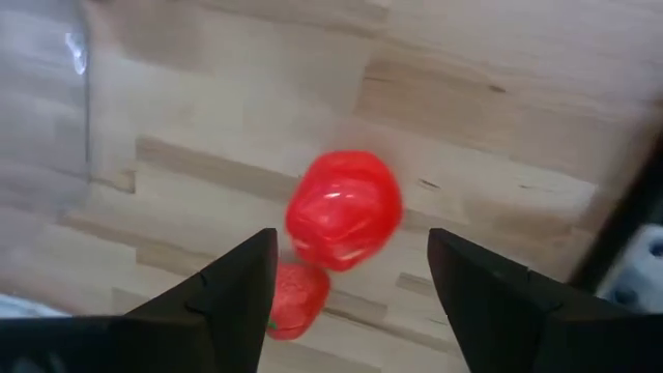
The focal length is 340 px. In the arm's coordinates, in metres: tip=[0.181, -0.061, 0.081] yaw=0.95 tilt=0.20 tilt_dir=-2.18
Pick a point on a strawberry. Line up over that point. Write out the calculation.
Strawberry: pixel (295, 300)
Spot straight below the gripper: (374, 188)
Error right in the picture ≈ -0.041 m
Error up in the picture ≈ -0.075 m
Picture right, in the arm's axes = (cos(yaw), sin(yaw)) = (cos(0.95), sin(0.95)) = (0.582, 0.813)
Picture up, in the arm's axes = (-sin(yaw), cos(yaw)) = (-0.813, 0.582)
Move = error right × picture right + error up × picture up = -0.041 × (0.582, 0.813) + (-0.075) × (-0.813, 0.582) = (0.037, -0.077) m
Target = tip + move = (0.181, -0.061) + (0.037, -0.077) = (0.218, -0.138) m
Distance to move = √(0.037² + (-0.077)²) = 0.085 m
Lined up to begin with (within 0.02 m)? 0.085 ≥ 0.02, so no
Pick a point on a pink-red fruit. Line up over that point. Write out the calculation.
Pink-red fruit: pixel (344, 210)
Spot straight below the gripper: (374, 188)
Error right in the picture ≈ -0.012 m
Error up in the picture ≈ -0.009 m
Picture right, in the arm's axes = (cos(yaw), sin(yaw)) = (cos(0.95), sin(0.95)) = (0.582, 0.813)
Picture up, in the arm's axes = (-sin(yaw), cos(yaw)) = (-0.813, 0.582)
Move = error right × picture right + error up × picture up = -0.012 × (0.582, 0.813) + (-0.009) × (-0.813, 0.582) = (0.000, -0.015) m
Target = tip + move = (0.181, -0.061) + (0.000, -0.015) = (0.181, -0.076) m
Distance to move = √(0.000² + (-0.015)²) = 0.015 m
Lined up to begin with (within 0.02 m)? 0.015 < 0.02, so yes
